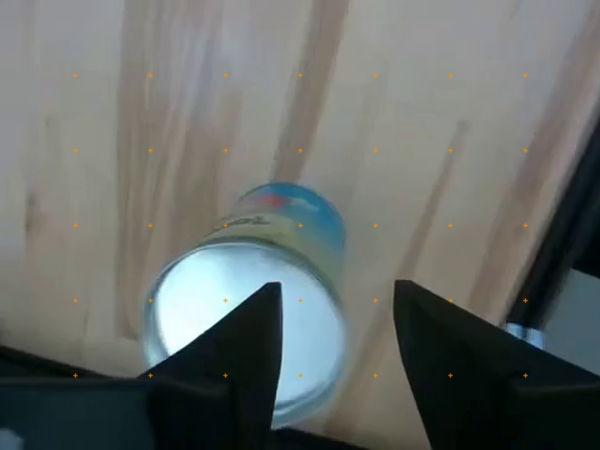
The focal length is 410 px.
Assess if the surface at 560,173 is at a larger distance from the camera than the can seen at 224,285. Yep.
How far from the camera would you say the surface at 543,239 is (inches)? 8.4 in.
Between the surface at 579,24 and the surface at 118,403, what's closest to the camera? The surface at 118,403.
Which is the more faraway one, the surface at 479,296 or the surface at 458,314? The surface at 479,296.
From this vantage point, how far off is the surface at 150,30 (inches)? 7.9 in.
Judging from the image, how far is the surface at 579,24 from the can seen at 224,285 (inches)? 7.8 in.
